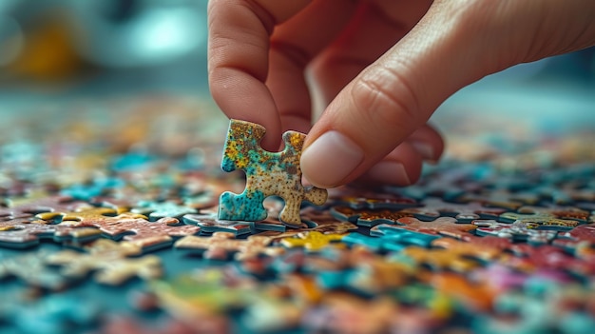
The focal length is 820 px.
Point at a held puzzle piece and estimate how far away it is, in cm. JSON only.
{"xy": [264, 175], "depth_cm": 14.7}
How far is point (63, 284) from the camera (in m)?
0.121
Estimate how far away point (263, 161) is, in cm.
14.7
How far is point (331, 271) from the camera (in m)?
0.123
